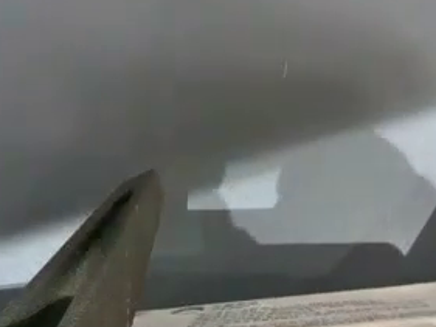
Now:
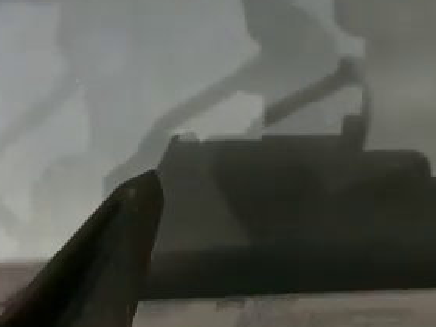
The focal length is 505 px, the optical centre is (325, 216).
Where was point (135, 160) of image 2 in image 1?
out of view
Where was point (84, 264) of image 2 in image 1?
on the gripper
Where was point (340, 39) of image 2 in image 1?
[208, 256]
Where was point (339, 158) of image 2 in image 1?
out of view
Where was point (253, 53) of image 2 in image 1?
hidden
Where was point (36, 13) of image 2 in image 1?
out of view
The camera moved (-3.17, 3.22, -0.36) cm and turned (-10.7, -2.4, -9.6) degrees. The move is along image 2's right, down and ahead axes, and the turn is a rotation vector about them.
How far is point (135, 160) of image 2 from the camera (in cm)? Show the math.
Same point in image 1: out of view, so can't triangulate
Estimated depth ≈ 15.7 cm
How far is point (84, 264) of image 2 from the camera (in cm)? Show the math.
Same point in image 1: it moves with the camera, so can't triangulate
Estimated depth ≈ 9.3 cm
